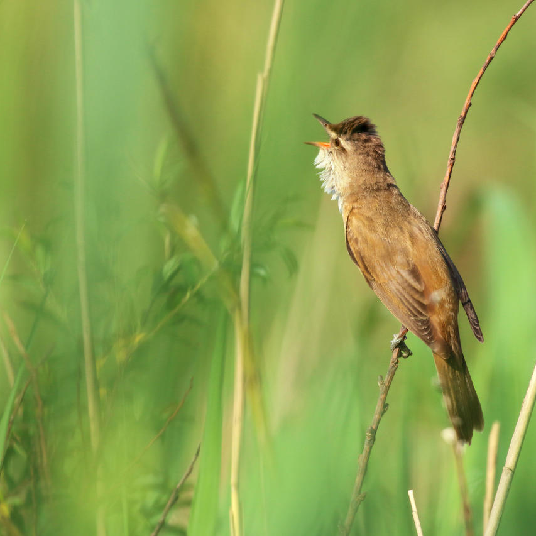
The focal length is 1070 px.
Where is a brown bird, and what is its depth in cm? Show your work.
Location: (400, 258)
Endpoints: (318, 116), (482, 427)
Apparent size = √((482 - 318)² + (427 - 116)²) = 352 px
True size ≈ 21.3 cm
Distance from the camera = focal length × true size / apparent size = 1070 × 21.3 / 352 = 64.7 cm
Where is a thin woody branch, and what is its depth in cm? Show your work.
Location: (374, 430)
Endpoints: (344, 533), (404, 327)
Apparent size = √((404 - 344)² + (533 - 327)²) = 215 px
True size ≈ 9.7 cm
Distance from the camera = focal length × true size / apparent size = 1070 × 9.7 / 215 = 48.3 cm
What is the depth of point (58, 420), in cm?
48.3
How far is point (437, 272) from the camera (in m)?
0.63
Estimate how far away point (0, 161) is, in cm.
48.5
